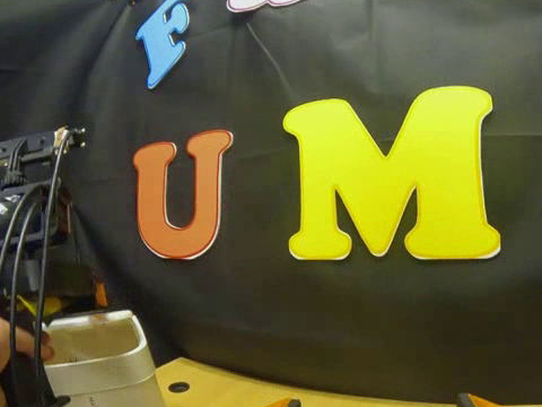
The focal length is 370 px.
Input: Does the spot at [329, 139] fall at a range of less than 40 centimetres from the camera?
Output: No
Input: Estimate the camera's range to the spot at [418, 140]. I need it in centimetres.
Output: 54.9 centimetres
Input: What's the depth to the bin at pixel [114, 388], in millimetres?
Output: 379 millimetres
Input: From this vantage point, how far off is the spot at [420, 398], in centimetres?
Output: 58.6 centimetres
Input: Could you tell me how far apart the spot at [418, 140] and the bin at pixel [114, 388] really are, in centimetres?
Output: 61.1 centimetres
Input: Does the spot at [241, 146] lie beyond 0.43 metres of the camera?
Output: Yes
